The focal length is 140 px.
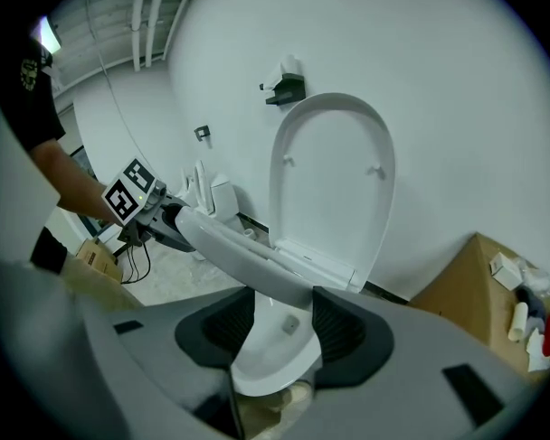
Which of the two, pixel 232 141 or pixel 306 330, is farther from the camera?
pixel 232 141

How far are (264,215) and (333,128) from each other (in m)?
1.03

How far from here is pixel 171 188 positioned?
2022 mm

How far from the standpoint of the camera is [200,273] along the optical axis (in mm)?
1147

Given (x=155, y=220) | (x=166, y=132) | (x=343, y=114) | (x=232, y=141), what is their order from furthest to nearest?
(x=166, y=132) > (x=232, y=141) > (x=343, y=114) > (x=155, y=220)

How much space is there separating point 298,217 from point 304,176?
0.15 meters

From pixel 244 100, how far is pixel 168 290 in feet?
5.36

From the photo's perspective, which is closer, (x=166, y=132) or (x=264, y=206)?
(x=264, y=206)

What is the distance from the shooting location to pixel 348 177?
0.32 metres

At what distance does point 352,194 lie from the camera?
33.2 centimetres

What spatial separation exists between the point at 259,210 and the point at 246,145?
60.9 centimetres

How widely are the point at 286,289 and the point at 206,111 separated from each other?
5.094 ft

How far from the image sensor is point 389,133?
0.20m

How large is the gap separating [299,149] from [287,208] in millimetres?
217

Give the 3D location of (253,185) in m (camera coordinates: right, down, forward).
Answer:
(-0.179, -0.287, 1.120)

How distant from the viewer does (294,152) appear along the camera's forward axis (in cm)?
39.6

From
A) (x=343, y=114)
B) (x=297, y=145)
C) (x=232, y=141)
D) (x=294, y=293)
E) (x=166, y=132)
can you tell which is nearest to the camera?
(x=294, y=293)

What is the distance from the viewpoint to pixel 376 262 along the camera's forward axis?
0.61 m

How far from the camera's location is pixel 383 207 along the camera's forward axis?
0.912ft

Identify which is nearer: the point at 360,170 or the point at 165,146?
the point at 360,170

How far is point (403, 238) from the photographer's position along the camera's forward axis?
44.3cm

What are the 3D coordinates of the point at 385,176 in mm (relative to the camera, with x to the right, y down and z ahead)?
(255, -101, 254)

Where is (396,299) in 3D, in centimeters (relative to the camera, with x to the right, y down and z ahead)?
(75.4, 50.3, 59.9)
